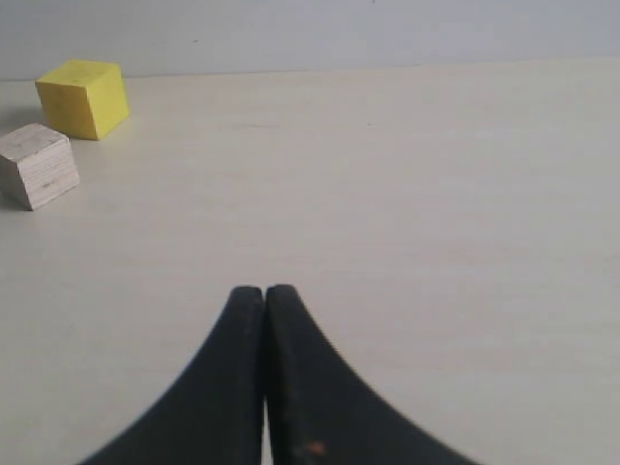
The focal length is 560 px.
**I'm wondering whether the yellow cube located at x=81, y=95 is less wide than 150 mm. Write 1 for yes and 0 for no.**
1

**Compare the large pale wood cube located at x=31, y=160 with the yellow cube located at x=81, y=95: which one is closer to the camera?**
The large pale wood cube is closer.

